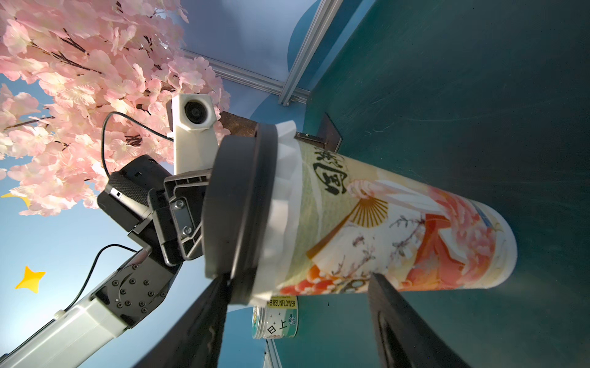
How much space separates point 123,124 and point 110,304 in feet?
0.812

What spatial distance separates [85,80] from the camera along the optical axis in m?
0.297

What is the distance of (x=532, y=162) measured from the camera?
0.140 metres

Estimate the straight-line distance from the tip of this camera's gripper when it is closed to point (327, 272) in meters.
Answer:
0.017

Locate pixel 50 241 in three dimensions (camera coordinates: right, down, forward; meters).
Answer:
(-0.631, 0.163, 0.533)

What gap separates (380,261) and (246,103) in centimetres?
70.6

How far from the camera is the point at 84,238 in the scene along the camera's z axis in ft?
1.823

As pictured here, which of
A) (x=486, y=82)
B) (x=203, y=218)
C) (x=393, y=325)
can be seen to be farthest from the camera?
(x=486, y=82)

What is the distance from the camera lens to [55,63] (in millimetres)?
277

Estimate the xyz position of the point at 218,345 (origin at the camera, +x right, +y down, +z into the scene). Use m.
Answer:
(-0.032, 0.067, 0.087)

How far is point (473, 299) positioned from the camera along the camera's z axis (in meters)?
0.160

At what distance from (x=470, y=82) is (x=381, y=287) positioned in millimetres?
205

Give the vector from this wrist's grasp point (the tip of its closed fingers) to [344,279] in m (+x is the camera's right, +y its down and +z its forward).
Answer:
(0.024, -0.002, 0.008)

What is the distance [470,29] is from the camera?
0.649 feet

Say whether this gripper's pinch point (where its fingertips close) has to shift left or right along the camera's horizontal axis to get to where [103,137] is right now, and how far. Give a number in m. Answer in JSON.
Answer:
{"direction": "left", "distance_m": 0.283}

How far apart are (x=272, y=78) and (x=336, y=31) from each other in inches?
12.19

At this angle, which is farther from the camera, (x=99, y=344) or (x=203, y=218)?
(x=99, y=344)

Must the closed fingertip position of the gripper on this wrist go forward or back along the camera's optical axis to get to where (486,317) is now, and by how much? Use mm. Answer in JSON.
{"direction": "forward", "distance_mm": 55}

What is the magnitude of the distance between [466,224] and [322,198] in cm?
10.1

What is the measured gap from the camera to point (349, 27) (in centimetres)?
44.9

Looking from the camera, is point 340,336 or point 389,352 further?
point 340,336

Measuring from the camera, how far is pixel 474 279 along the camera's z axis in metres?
0.136

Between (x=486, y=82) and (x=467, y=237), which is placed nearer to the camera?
(x=467, y=237)

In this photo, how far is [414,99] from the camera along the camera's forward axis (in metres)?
0.248

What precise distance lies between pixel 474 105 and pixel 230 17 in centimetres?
55.6

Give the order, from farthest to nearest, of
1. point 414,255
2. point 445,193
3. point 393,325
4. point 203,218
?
point 445,193, point 414,255, point 203,218, point 393,325

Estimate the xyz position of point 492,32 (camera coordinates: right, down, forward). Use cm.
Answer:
(17.1, -11.5, 17.8)
